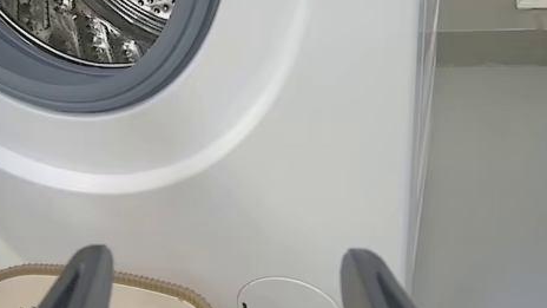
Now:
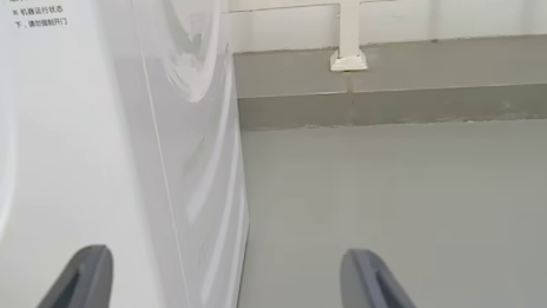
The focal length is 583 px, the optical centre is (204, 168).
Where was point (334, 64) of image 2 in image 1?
[521, 1]
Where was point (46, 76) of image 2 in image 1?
out of view
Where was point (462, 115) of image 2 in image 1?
out of view
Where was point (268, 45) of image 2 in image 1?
out of view
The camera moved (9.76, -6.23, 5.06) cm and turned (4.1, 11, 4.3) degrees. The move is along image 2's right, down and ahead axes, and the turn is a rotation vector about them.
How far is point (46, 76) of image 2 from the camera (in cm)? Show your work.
Match in image 1: out of view, so can't triangulate
Estimated depth ≈ 31.0 cm
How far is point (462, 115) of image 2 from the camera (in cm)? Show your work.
Match in image 1: out of view, so can't triangulate
Estimated depth ≈ 105.0 cm
